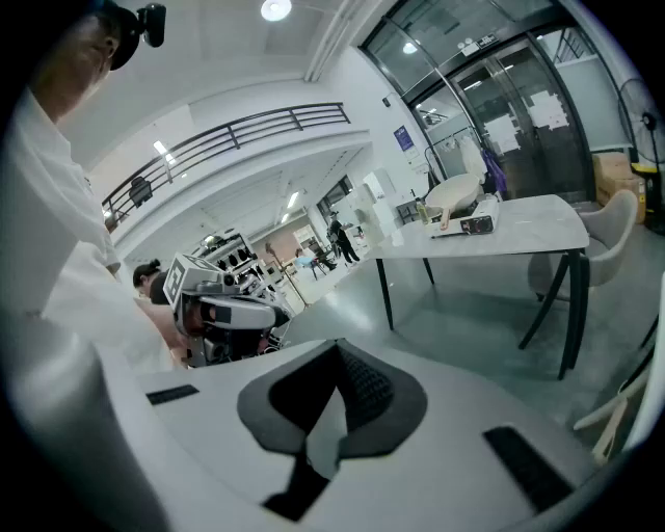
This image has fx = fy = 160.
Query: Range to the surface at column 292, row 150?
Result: The range from the camera to the surface at column 292, row 150 is 243.3 cm.
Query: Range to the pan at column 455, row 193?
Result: The range from the camera to the pan at column 455, row 193 is 63.7 cm.
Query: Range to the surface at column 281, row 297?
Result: The range from the camera to the surface at column 281, row 297 is 275.6 cm.
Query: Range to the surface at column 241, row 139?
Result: The range from the camera to the surface at column 241, row 139 is 214.8 cm.
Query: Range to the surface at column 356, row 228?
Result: The range from the camera to the surface at column 356, row 228 is 453.8 cm.
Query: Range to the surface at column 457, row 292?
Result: The range from the camera to the surface at column 457, row 292 is 119.2 cm.
